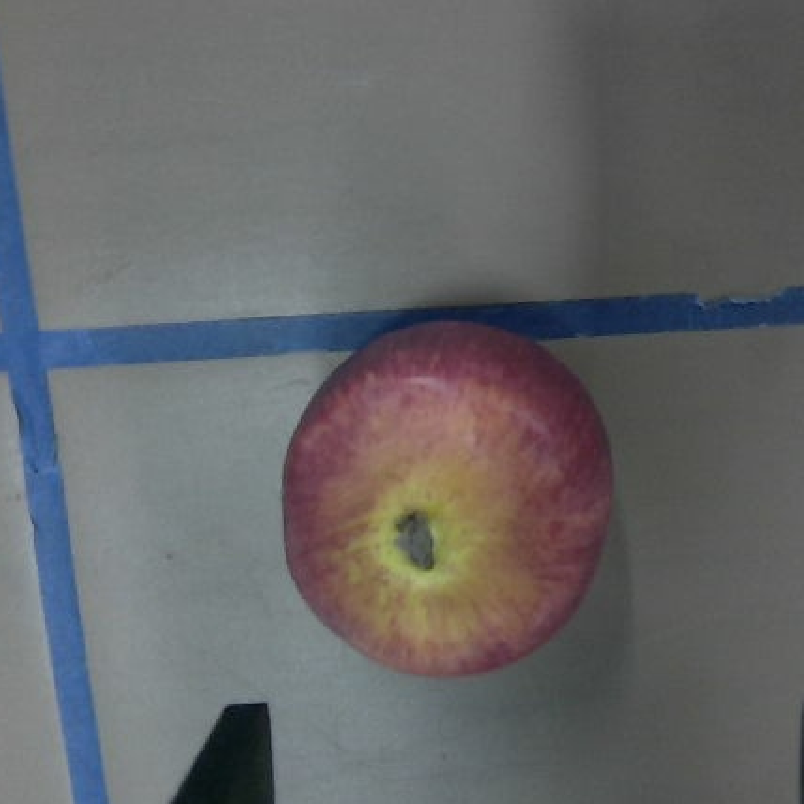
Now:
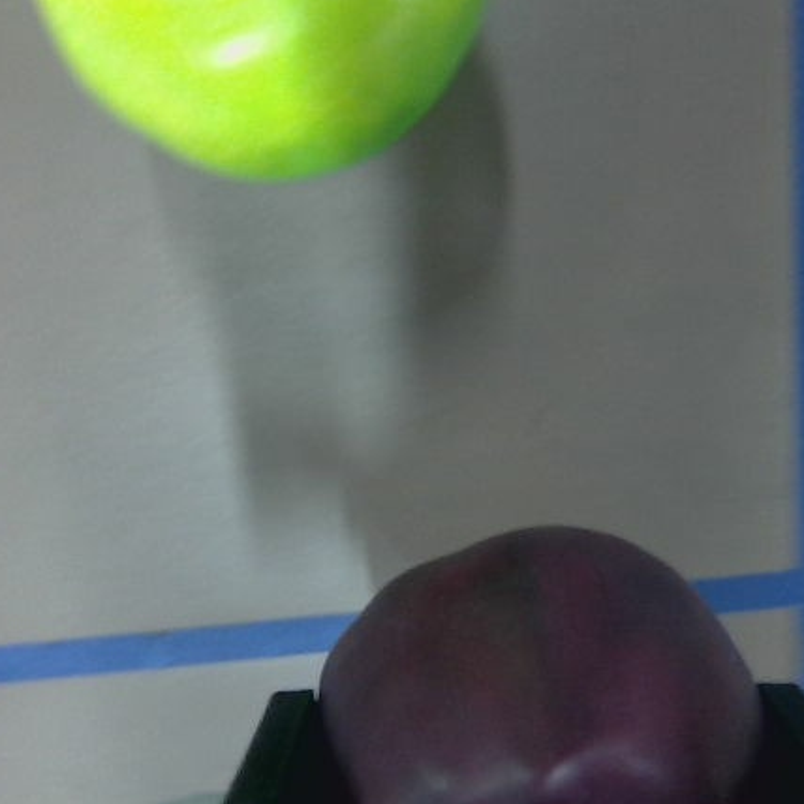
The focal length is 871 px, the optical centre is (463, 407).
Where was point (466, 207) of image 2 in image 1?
out of view
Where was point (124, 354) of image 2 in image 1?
out of view
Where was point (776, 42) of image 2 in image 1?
out of view
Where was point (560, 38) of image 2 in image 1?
out of view
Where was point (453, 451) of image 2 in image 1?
out of view
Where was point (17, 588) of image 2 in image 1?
out of view
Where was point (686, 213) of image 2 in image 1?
out of view
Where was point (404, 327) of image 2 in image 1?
out of view
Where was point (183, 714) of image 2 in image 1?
out of view
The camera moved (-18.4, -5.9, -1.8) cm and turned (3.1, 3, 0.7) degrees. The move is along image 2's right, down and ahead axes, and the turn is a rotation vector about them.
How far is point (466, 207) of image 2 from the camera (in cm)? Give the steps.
Same point in image 1: out of view, so can't triangulate
Estimated depth ≈ 21.7 cm
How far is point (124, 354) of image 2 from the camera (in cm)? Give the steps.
Same point in image 1: out of view, so can't triangulate
Estimated depth ≈ 21.7 cm
